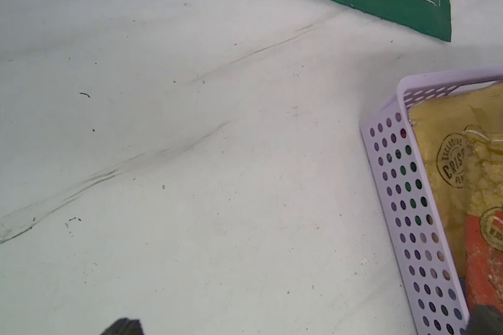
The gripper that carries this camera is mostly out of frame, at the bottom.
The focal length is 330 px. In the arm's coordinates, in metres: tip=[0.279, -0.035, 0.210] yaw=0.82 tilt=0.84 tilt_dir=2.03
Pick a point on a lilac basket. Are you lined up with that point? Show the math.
Lilac basket: at (404, 214)
Where the gripper would land if lowered vertically: (197, 278)
Gap right in the picture ≈ 0.181 m
Gap up in the picture ≈ 0.050 m
Picture right, in the arm's axes = (cos(yaw), sin(yaw)) = (cos(0.82), sin(0.82)) = (0.682, 0.731)
Picture up, in the arm's axes = (-sin(yaw), cos(yaw)) = (-0.731, 0.682)
Move = gap right × picture right + gap up × picture up = 0.181 × (0.682, 0.731) + 0.050 × (-0.731, 0.682) = (0.087, 0.166) m
New position = tip + move = (0.279, -0.035) + (0.087, 0.166) = (0.366, 0.131) m
Distance to move = √(0.087² + 0.166²) = 0.187 m
Lined up (within 0.02 m)? 0.187 ≥ 0.02, so no
